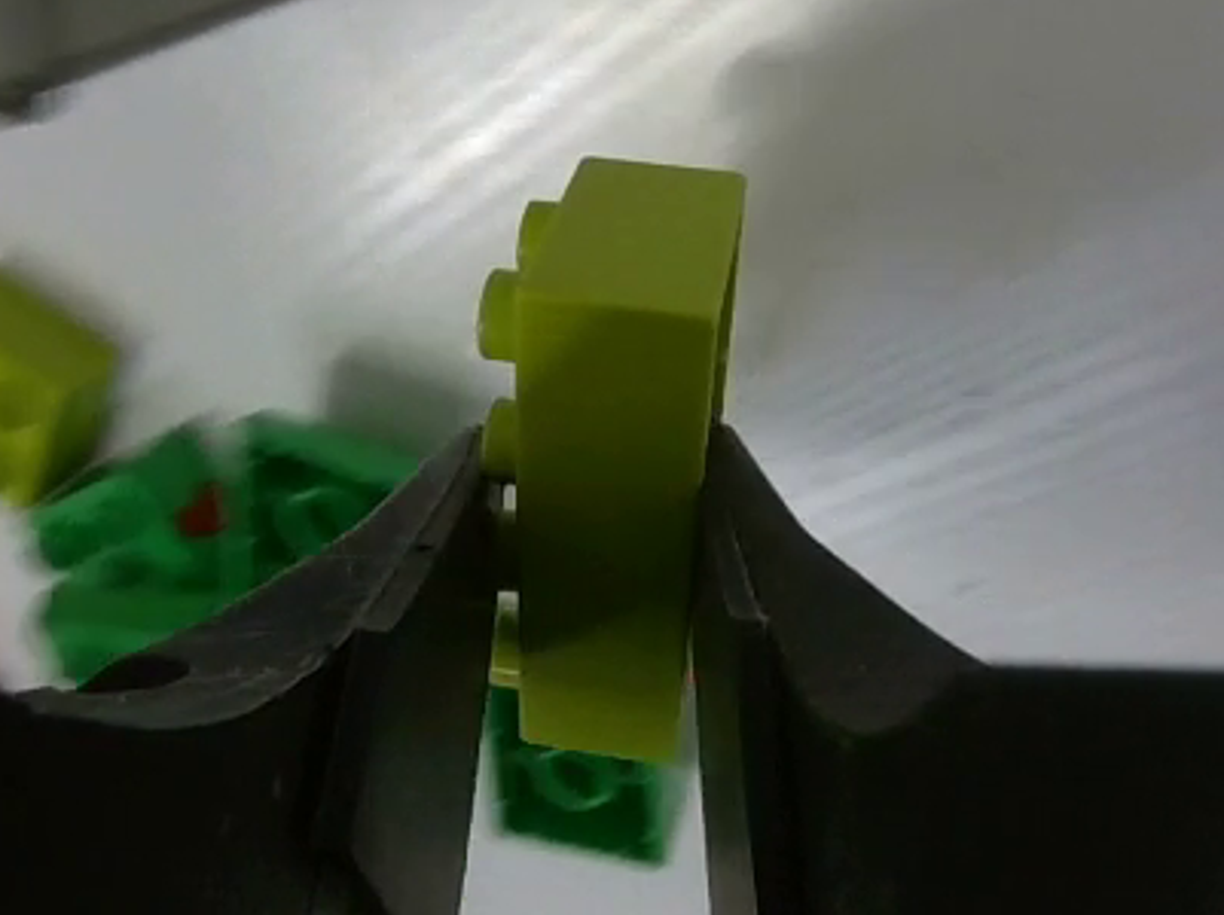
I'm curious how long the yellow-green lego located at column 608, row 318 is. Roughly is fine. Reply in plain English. The estimated length of the yellow-green lego located at column 608, row 318 is 7 cm.
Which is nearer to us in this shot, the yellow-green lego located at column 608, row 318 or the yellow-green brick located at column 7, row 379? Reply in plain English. Between the yellow-green lego located at column 608, row 318 and the yellow-green brick located at column 7, row 379, the one more in the foreground is the yellow-green lego.
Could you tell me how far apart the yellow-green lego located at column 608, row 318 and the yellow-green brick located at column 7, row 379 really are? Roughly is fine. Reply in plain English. The yellow-green lego located at column 608, row 318 and the yellow-green brick located at column 7, row 379 are 15 cm apart.
